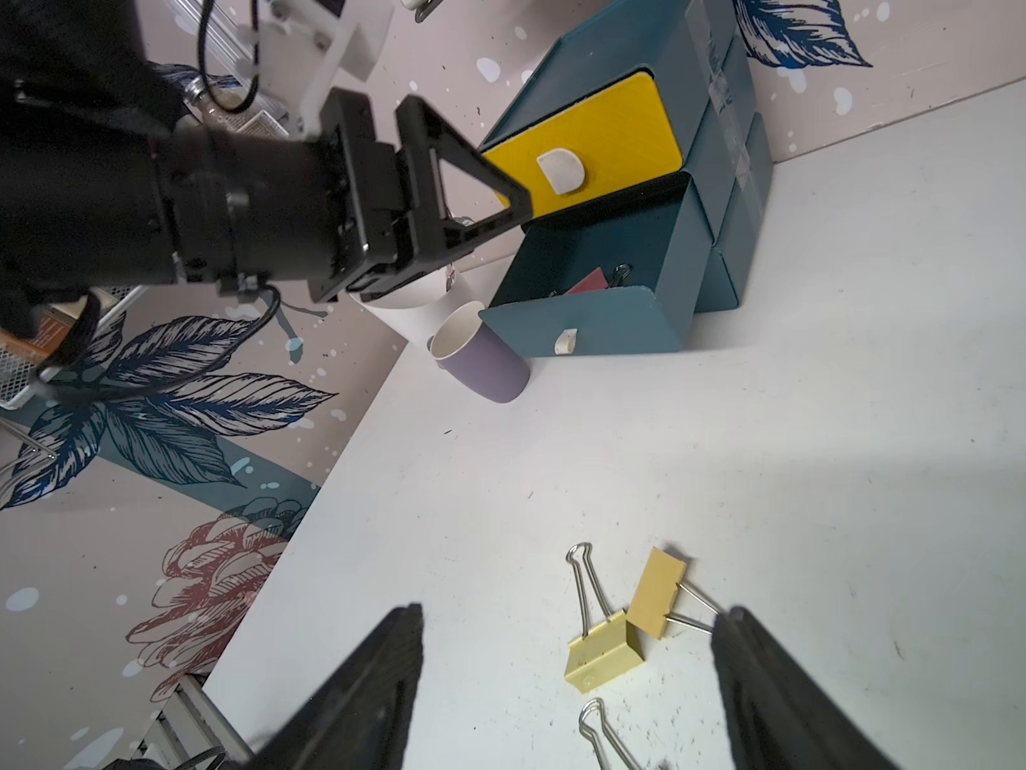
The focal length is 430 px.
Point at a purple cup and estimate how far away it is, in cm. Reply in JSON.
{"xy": [469, 351], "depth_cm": 47.1}
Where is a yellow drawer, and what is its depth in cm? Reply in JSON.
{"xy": [615, 129], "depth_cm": 32.1}
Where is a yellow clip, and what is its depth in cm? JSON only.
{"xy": [606, 653], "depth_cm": 28.7}
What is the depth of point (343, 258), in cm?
19.8
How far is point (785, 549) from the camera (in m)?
0.287
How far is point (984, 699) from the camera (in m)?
0.206
